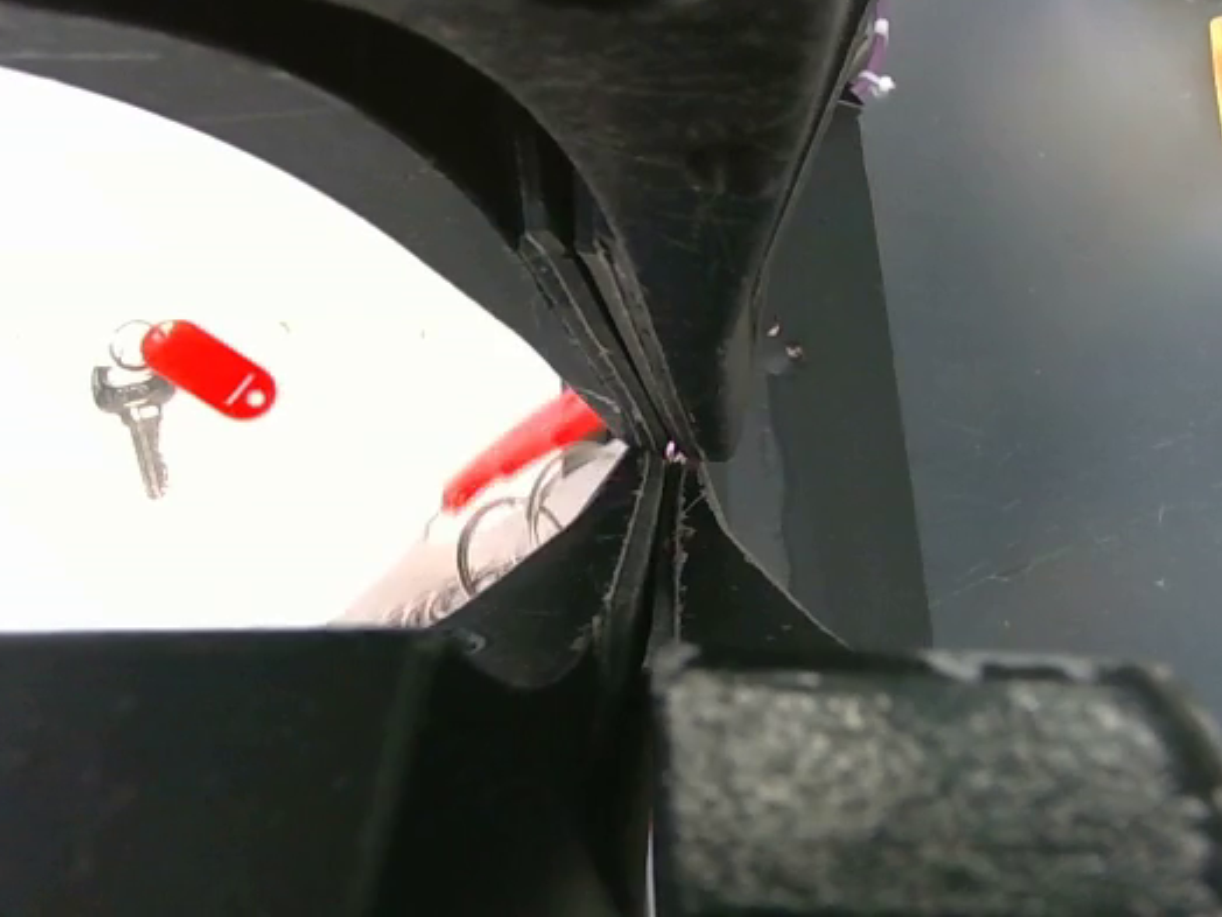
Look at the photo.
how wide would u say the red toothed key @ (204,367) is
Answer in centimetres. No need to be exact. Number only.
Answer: 2
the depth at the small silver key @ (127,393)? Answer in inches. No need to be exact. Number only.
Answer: 13
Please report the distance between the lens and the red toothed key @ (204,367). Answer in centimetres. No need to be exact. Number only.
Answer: 33
